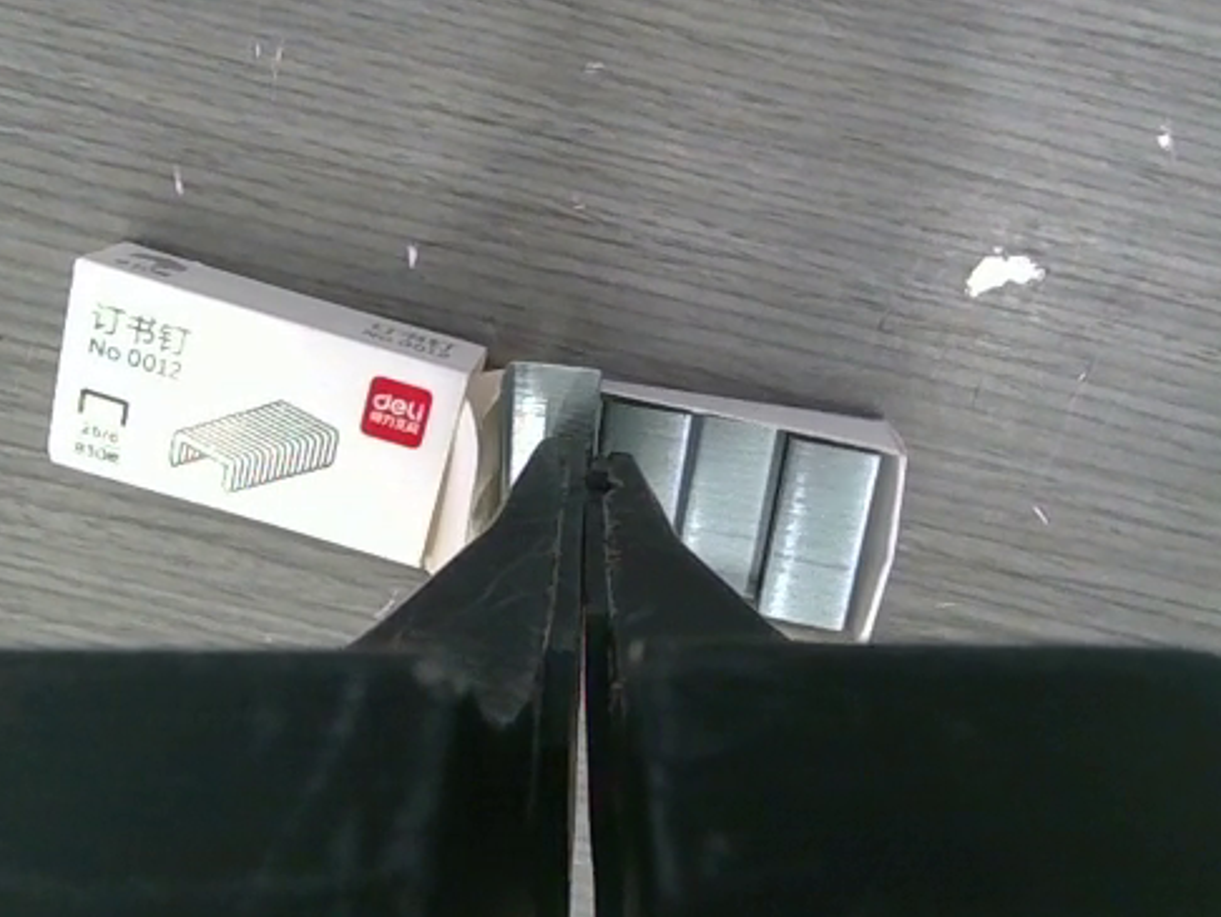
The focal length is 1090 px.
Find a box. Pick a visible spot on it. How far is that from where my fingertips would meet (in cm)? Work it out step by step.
Where the fingertips would meet: pixel (586, 475), depth ~ 14.9 cm
Box: pixel (260, 400), depth ~ 14.4 cm
Ahead = object depth - fingertip depth = 14.4 - 14.9 = -0.5 cm
Right of the fingertips ~ -4.3 cm
Down from the fingertips ~ -1.0 cm
Distance = sqrt(ahead**2 + right**2 + down**2) = sqrt((-0.5)**2 + (-4.3)**2 + (-1.0)**2) = 4.4 cm
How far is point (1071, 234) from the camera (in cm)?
14.8
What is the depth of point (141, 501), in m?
0.17
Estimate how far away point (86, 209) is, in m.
0.15
